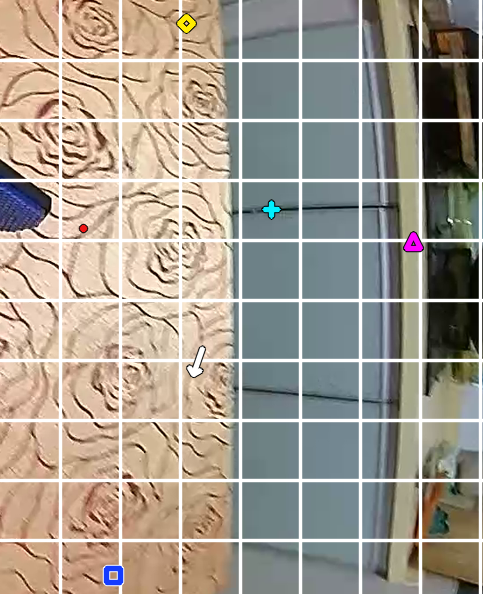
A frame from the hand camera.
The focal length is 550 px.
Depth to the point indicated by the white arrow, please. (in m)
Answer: 0.465
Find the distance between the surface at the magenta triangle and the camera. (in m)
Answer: 0.937
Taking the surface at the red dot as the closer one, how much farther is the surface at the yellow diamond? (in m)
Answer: 0.112
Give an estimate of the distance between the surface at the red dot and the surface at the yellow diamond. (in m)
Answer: 0.243
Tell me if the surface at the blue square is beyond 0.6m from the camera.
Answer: no
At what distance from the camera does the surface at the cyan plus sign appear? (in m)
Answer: 1.051
